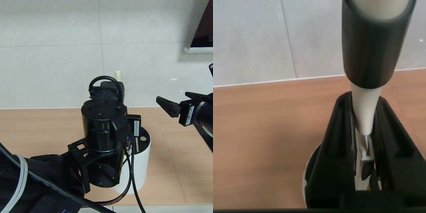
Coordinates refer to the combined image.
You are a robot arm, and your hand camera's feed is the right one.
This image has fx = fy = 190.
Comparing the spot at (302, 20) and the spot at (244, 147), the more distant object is the spot at (302, 20).
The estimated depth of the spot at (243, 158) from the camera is 47 cm.
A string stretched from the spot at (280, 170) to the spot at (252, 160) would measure 7 cm.
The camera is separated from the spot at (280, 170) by 44 cm.
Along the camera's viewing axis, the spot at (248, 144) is 50 cm out.
